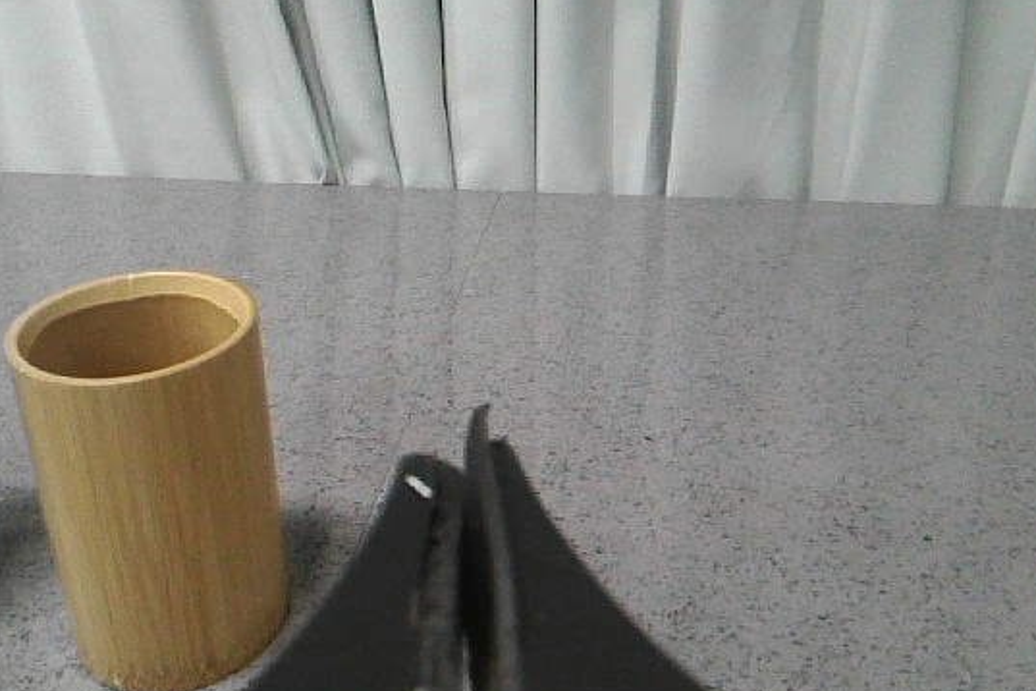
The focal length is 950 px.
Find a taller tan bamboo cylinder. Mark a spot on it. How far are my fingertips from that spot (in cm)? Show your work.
Where the fingertips would meet: pixel (466, 524), depth ≈ 11.7 cm
Taller tan bamboo cylinder: pixel (141, 386), depth ≈ 29.0 cm
Forward = object depth - fingertip depth = 29.0 - 11.7 = 17.3 cm
Right of the fingertips ≈ -9.4 cm
Down from the fingertips ≈ 0.6 cm
Total distance = √(forward² + right² + down²) = √(17.3² + (-9.4)² + 0.6²) = 19.7 cm
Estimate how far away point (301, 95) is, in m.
0.802
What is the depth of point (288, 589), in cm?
37.5
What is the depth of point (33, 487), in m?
0.453
